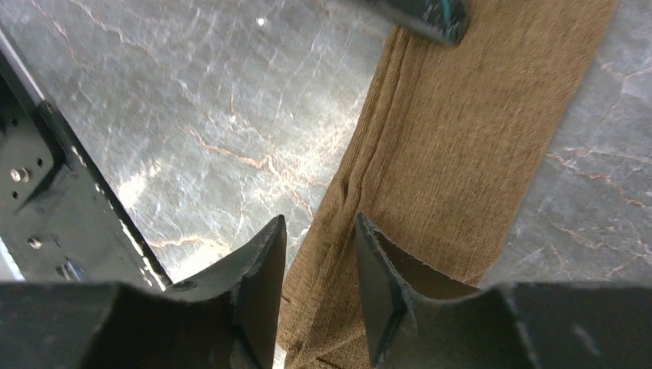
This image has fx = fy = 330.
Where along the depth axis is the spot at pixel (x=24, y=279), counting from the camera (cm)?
27.2 centimeters
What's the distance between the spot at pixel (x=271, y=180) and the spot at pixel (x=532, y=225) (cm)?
13.8 centimeters
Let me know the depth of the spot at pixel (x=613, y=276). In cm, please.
14.6 centimeters
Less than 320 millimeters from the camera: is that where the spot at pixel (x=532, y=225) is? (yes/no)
Yes
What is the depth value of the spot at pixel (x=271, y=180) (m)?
0.197 meters
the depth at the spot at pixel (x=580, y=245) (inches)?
5.9 inches
